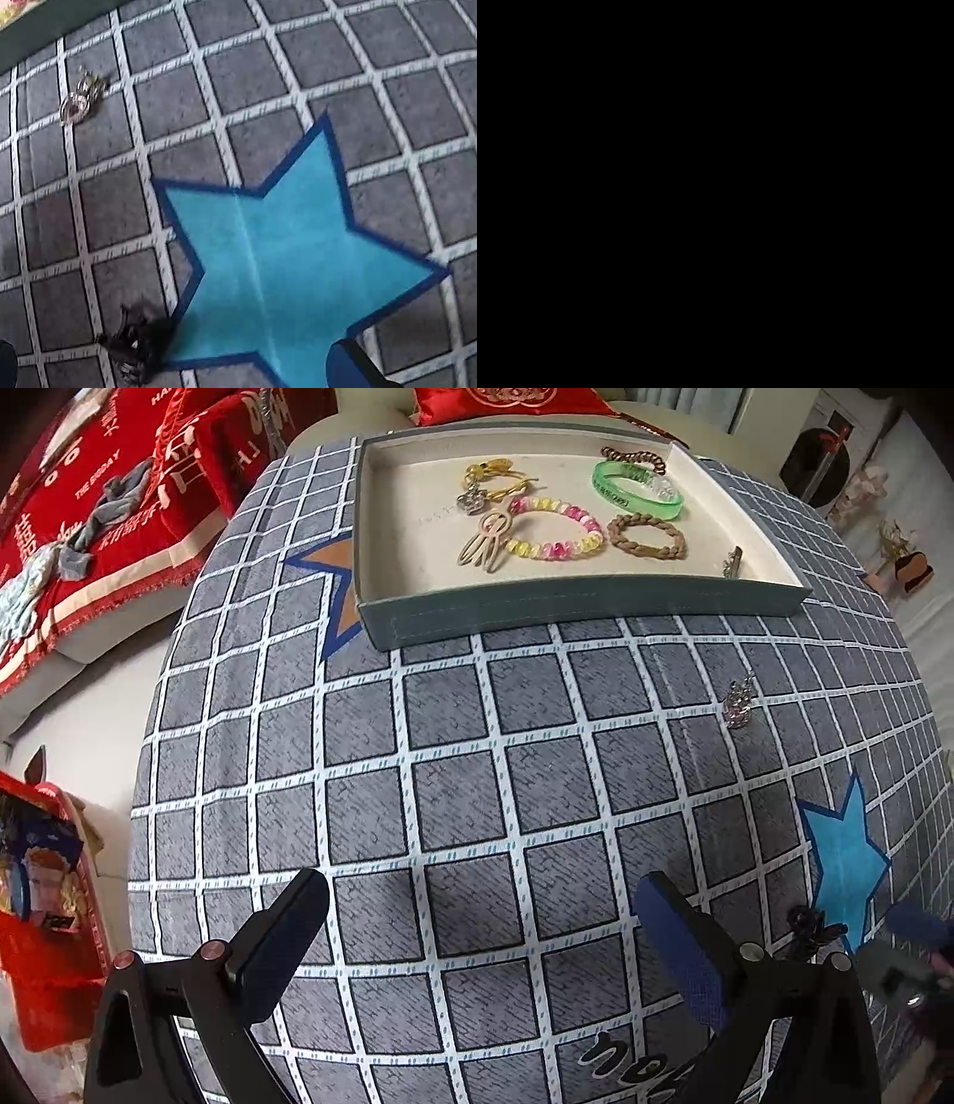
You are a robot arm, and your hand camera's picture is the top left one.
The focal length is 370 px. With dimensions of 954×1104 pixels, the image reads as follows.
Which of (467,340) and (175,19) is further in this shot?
(175,19)

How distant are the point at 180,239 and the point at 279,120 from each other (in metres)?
0.070

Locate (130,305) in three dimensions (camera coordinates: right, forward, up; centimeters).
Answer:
(-4.7, 15.5, -4.9)

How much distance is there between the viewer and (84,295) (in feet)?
0.522

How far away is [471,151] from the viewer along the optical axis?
0.483ft

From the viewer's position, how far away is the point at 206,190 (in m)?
0.163

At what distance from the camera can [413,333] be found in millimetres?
133

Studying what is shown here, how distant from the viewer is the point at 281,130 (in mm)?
164

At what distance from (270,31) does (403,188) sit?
0.328 feet

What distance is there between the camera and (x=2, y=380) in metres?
0.079

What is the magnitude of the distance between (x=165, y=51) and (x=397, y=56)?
120 millimetres

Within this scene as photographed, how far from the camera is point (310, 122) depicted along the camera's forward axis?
163 millimetres

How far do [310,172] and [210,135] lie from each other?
0.049 metres

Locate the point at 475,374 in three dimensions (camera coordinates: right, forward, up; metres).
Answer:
(0.109, 0.123, -0.072)

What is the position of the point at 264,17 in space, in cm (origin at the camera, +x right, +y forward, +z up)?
(1.7, 18.2, 9.4)

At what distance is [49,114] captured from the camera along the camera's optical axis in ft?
0.621

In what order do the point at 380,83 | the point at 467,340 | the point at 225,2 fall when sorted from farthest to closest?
the point at 225,2 → the point at 380,83 → the point at 467,340

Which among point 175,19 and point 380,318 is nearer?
point 380,318

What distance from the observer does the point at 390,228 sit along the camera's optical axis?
0.146 meters

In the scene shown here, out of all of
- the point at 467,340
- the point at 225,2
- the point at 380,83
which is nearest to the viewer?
the point at 467,340

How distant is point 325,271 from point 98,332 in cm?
10.6

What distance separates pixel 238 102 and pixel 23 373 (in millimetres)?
177
